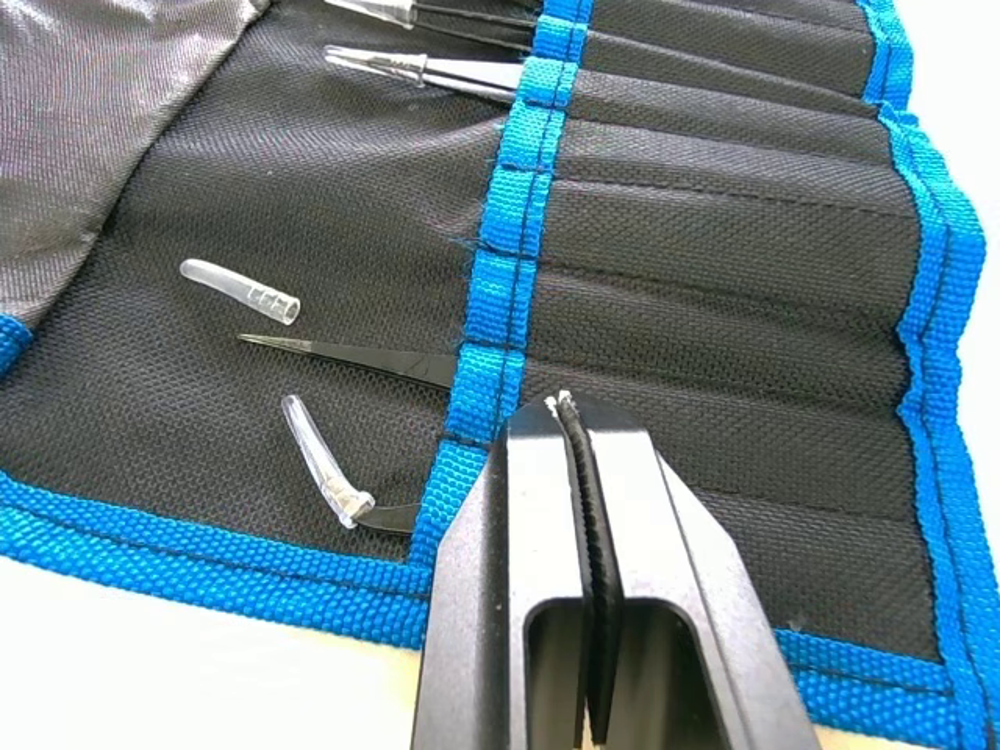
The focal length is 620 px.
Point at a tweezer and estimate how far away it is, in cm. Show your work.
Location: (494, 82)
Edge pixels: (341, 66), (518, 83)
Span in the image = √((518 - 341)² + (83 - 66)²) = 178 px
Real span ≈ 4.2 cm
Distance from the camera = focal length × real span / span in the image = 620 × 4.2 / 178 = 14.6 cm
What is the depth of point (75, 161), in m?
0.124
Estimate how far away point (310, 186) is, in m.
0.121
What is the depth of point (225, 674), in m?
0.089
